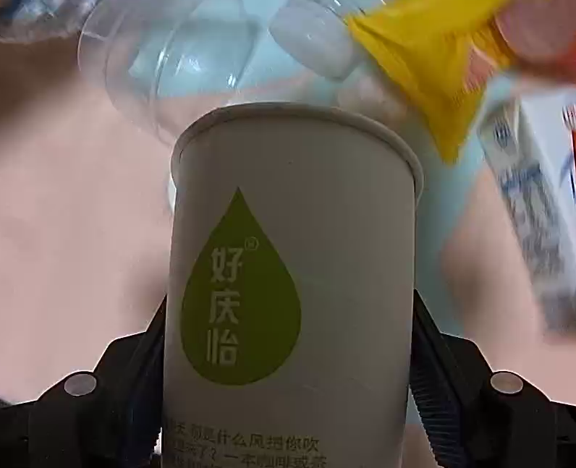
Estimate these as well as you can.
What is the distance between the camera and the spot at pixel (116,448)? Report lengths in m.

Maybe 0.069 m.

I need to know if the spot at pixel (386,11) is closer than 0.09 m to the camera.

No.

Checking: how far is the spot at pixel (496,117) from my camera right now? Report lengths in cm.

Looks like 18.0 cm.

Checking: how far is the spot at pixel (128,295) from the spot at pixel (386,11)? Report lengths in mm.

Roughly 147 mm.

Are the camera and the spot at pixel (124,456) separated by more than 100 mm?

No.

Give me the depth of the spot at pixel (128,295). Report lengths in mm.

The depth is 168 mm.

